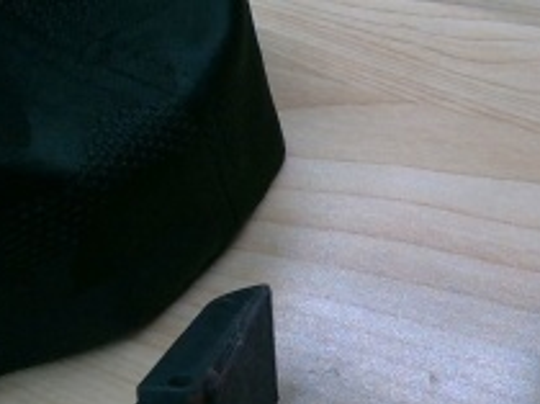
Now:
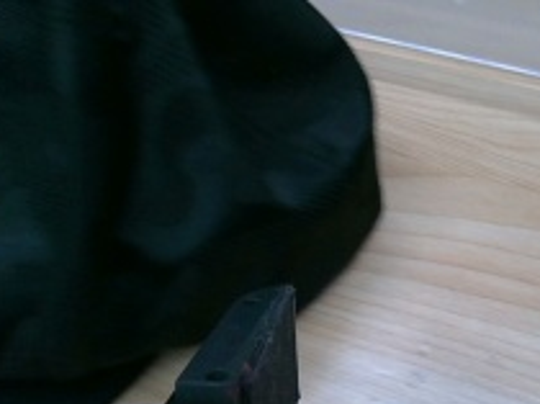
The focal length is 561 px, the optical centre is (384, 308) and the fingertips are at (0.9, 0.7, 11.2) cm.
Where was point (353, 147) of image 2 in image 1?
[201, 65]
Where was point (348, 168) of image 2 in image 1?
[190, 99]
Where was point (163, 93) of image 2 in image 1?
out of view
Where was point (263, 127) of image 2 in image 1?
[44, 27]
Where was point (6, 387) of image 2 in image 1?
out of view
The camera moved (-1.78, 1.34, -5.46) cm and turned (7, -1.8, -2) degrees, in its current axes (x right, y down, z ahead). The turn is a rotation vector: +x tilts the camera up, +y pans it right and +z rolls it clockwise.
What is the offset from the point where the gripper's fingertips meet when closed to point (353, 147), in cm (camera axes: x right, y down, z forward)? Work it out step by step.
Same point in image 1: (201, 65)
Lens distortion: small
Without the rotation = (201, 65) rotated by (-7, 1.8, 2) degrees = (235, 139)
Parallax in x = 235 - 353 = -118 px
Pixels from centre = 235 - 384 = -149 px
Depth = (focal length × move right - pixels from centre × move ahead) / parallax = (561 × (-1.78) - (-149) × (-5.46)) / (-118) = (-998.58 - 813.54) / (-118) = -1812.12 / (-118) = 15.4 cm
Right of the camera = (x - centre x) × depth / focal length = (353 - 384) × 15.4 / 561 = -0.9 cm
Down from the camera = (y - centre y) × depth / focal length = (147 - 308) × 15.4 / 561 = -4.4 cm
From the fingertips = (right, down, depth) - fingertips = (-0.9, -4.4, 15.4) - (0.9, 0.7, 11.2) = (-1.8, -5.1, 4.2) cm
Is that point where the fingertips would close? no
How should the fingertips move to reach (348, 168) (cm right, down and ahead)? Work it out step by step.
Same point in image 1: (190, 99)
Lens distortion: small
Without the rotation = (190, 99) rotated by (-7, 1.8, 2) degrees = (222, 170)
Parallax in x = 222 - 348 = -126 px
Pixels from centre = 222 - 384 = -162 px
Depth = (focal length × move right - pixels from centre × move ahead) / parallax = (561 × (-1.78) - (-162) × (-5.46)) / (-126) = (-998.58 - 884.52) / (-126) = -1883.1 / (-126) = 14.9 cm
Right of the camera = (x - centre x) × depth / focal length = (348 - 384) × 14.9 / 561 = -1.0 cm
Down from the camera = (y - centre y) × depth / focal length = (168 - 308) × 14.9 / 561 = -3.7 cm
From the fingertips = (right, down, depth) - fingertips = (-1.0, -3.7, 14.9) - (0.9, 0.7, 11.2) = (-1.9, -4.4, 3.7) cm
Is that point where the fingertips would close? no
